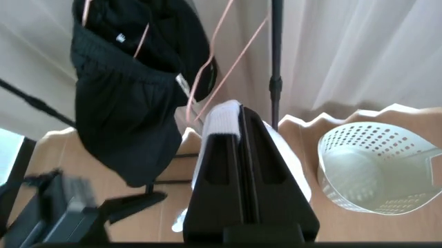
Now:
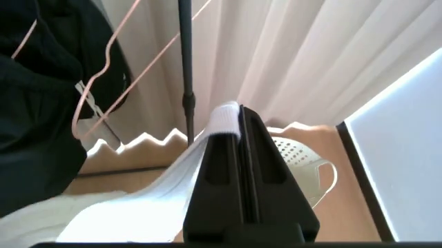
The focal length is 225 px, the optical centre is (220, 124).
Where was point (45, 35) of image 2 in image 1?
[154, 36]
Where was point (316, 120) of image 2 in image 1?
[425, 103]
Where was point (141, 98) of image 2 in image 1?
[225, 86]
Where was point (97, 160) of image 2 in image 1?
[188, 143]
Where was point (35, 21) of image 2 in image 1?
[147, 24]
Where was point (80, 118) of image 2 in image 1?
[178, 105]
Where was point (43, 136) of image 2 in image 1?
[155, 120]
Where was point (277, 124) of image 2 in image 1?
[372, 106]
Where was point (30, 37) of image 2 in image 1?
[145, 39]
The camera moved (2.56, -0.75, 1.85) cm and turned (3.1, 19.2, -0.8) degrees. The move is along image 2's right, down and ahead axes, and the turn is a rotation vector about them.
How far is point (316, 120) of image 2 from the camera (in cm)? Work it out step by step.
Same point in image 1: (425, 103)
Lens distortion: small
Corrected for the turn = (425, 103) rotated by (-3.1, -19.2, 0.8) degrees = (316, 120)
Shift in x = 316 − 316 = 0 px, too small to triangulate
Depth ≈ 136.6 cm
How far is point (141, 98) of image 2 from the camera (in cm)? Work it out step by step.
Same point in image 1: (225, 86)
Lens distortion: small
Corrected for the turn = (225, 86) rotated by (-3.1, -19.2, 0.8) degrees = (148, 96)
Shift in x = 148 − 141 = 7 px, too small to triangulate
Depth ≈ 92.9 cm
